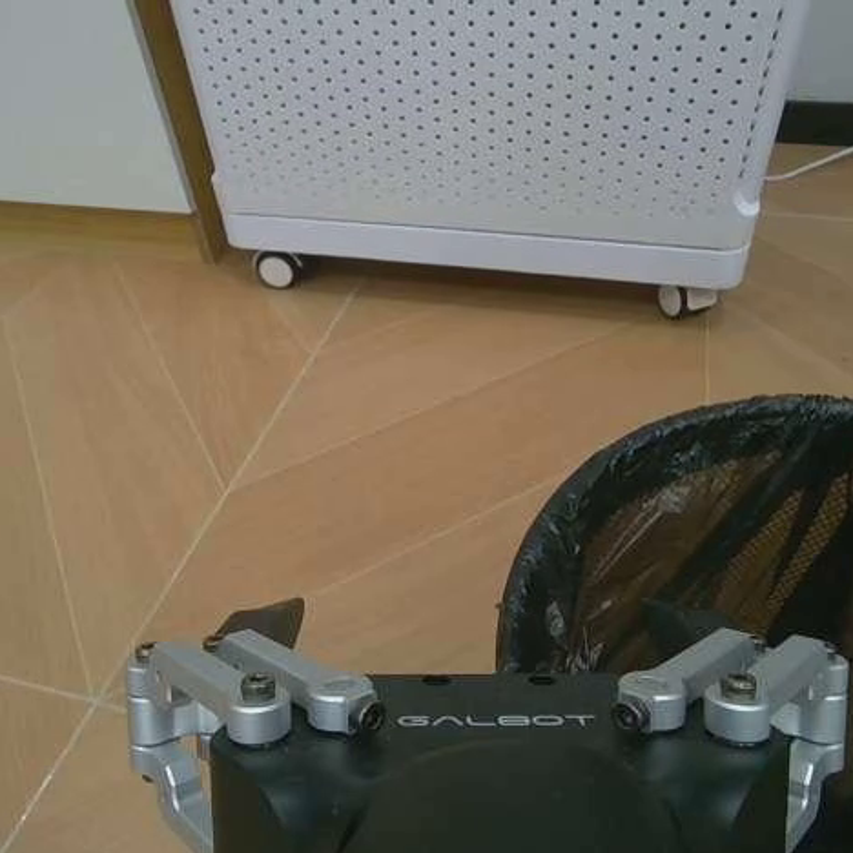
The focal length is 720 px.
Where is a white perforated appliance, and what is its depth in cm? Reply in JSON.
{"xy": [573, 137], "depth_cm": 64.6}
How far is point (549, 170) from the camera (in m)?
0.67
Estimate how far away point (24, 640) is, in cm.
53.7
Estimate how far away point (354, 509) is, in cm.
61.2
